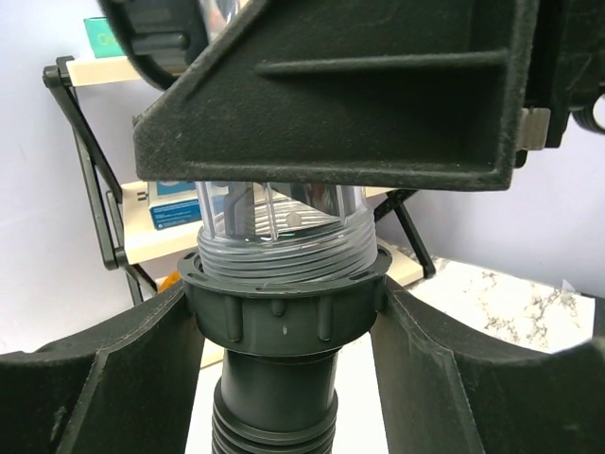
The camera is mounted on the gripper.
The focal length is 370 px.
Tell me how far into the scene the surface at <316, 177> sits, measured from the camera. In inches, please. 3 inches.
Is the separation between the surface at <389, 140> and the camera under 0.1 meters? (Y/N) Y.
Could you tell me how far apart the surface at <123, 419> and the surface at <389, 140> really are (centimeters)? 8 centimeters.
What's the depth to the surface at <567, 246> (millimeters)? 668 millimeters.
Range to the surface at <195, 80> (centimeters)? 8 centimeters.
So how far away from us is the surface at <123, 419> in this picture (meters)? 0.08 meters.
